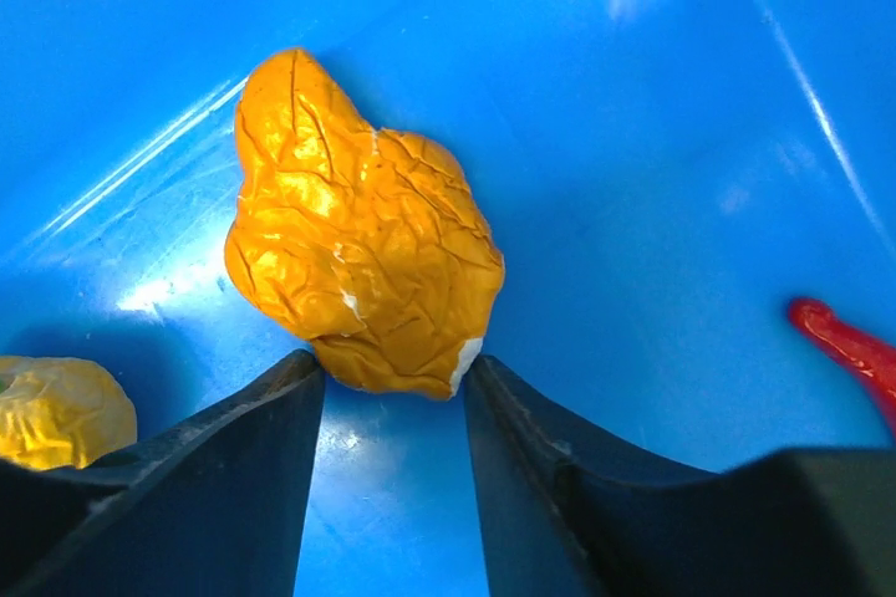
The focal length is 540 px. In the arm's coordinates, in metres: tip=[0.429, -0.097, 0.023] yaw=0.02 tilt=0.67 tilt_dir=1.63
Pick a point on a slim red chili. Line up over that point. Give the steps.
Slim red chili: pixel (890, 373)
Going straight down, the gripper lands at: (391, 361)
Offset right in the picture: about 0.130 m
Offset up in the picture: about 0.002 m
Picture right, in the arm's axes = (cos(yaw), sin(yaw)) = (cos(0.02), sin(0.02)) = (1.000, 0.020)
Picture up, in the arm's axes = (-sin(yaw), cos(yaw)) = (-0.020, 1.000)
Move = offset right * picture right + offset up * picture up = 0.130 * (1.000, 0.020) + 0.002 * (-0.020, 1.000) = (0.130, 0.005) m
New position = tip + move = (0.429, -0.097) + (0.130, 0.005) = (0.559, -0.092) m
Length of the move = sqrt(0.130^2 + 0.005^2) = 0.130 m
Lined up before moving (within 0.02 m)? 0.130 >= 0.02, so no
